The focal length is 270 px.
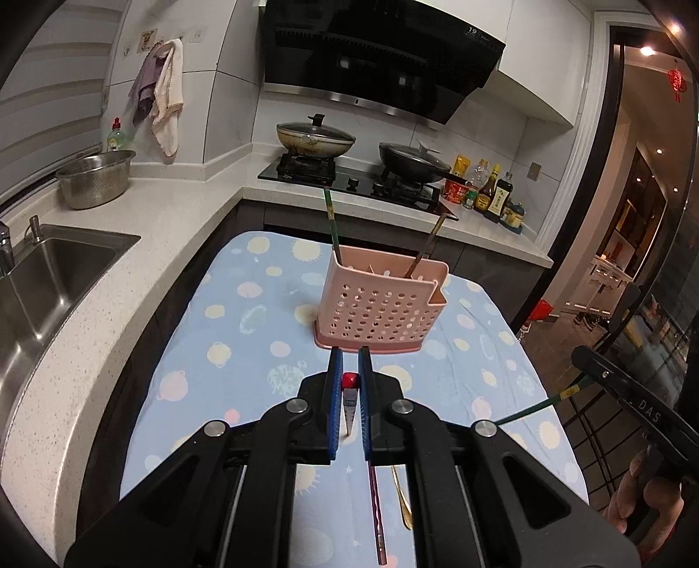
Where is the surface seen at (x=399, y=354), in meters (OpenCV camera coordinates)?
(0.080, 0.116, 0.423)

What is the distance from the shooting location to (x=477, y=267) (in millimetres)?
981

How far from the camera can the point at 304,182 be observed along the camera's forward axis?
0.85 meters

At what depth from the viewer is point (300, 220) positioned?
818mm

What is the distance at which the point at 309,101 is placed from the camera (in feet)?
3.47

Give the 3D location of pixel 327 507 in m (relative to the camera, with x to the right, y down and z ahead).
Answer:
(-0.024, 0.234, 0.208)

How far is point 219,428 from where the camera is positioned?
62 millimetres

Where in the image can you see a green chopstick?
(332,221)

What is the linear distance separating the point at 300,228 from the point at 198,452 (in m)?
0.82

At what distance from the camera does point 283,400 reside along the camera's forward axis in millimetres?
307

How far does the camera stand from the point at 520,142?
1.20 metres

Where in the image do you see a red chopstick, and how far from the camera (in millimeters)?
[350, 381], 114 millimeters

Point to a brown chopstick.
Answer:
[422,251]

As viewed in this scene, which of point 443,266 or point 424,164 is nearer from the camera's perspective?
point 443,266

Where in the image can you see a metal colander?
[96,184]

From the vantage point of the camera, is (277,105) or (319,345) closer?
(319,345)

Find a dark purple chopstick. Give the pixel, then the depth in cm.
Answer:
(377, 507), 21.6 cm

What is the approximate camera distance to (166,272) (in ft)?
1.17

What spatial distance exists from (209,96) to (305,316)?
68.5 cm

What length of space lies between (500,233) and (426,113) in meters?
0.65

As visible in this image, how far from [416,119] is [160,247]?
3.946 ft

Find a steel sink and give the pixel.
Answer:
[48,280]

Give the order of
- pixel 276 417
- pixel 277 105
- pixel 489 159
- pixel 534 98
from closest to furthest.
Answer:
pixel 276 417, pixel 534 98, pixel 277 105, pixel 489 159
